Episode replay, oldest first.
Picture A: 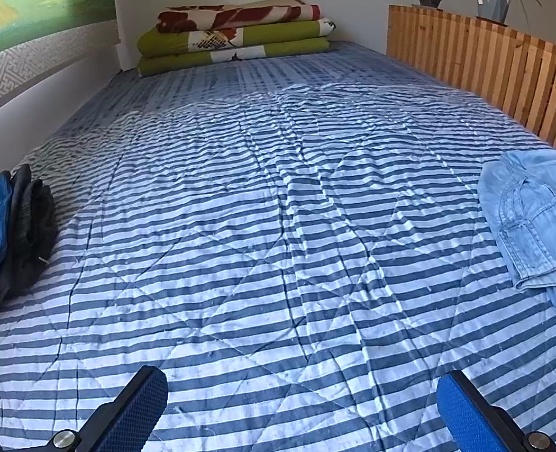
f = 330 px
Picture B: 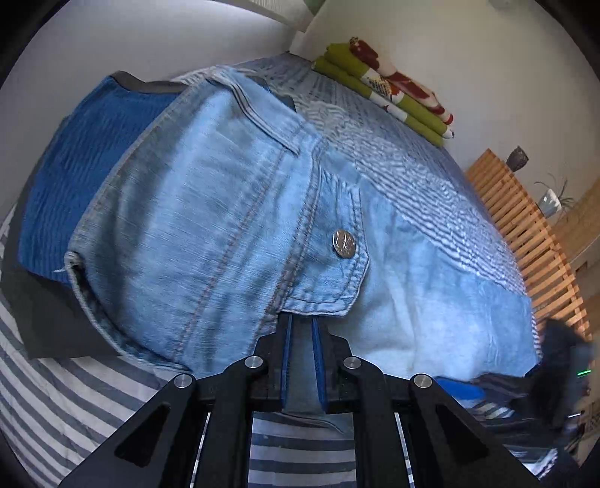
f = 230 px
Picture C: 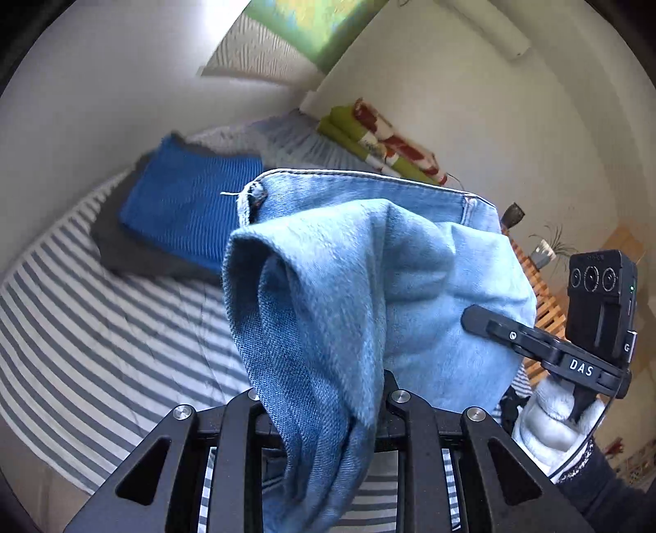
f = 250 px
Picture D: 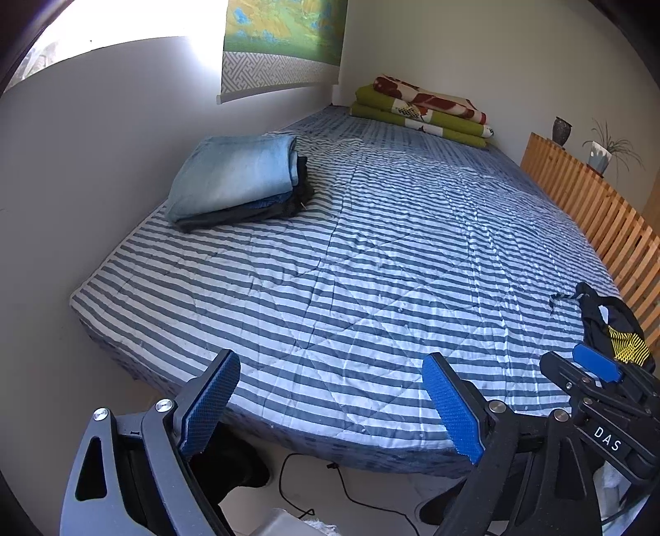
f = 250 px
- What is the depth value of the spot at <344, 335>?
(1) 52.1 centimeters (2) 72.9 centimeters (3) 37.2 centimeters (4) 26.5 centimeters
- 3
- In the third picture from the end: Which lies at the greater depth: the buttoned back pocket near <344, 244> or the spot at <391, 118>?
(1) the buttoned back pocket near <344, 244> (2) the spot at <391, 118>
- 2
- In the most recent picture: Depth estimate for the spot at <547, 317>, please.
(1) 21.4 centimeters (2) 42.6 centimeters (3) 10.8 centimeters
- 2
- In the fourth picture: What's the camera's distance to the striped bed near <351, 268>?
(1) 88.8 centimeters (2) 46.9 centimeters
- 2
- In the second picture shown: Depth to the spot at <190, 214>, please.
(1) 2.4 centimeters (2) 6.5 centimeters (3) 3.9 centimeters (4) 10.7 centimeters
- 4
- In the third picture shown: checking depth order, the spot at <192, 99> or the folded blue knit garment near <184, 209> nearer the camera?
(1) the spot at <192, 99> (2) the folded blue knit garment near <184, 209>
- 2
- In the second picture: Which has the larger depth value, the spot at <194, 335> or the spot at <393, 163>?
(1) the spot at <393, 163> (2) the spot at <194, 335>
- 1
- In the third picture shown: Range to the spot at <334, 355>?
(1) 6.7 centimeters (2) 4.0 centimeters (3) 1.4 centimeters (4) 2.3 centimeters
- 1
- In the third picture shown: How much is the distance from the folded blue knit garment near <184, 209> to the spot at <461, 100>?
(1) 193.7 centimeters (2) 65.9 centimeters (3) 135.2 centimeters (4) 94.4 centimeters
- 1
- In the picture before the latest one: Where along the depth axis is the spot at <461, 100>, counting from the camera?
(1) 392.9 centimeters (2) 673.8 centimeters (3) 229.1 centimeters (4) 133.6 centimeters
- 4
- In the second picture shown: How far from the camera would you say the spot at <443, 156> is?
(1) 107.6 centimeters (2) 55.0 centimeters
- 1
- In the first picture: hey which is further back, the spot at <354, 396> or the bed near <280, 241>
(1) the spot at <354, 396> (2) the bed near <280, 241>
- 2
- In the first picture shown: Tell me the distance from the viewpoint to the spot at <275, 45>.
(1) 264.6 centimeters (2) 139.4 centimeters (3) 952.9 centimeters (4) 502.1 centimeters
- 2
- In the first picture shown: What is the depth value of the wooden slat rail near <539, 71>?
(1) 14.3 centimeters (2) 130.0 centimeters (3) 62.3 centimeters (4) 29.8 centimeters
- 3
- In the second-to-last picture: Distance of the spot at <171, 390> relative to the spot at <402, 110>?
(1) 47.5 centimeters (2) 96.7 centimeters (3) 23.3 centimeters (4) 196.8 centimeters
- 4
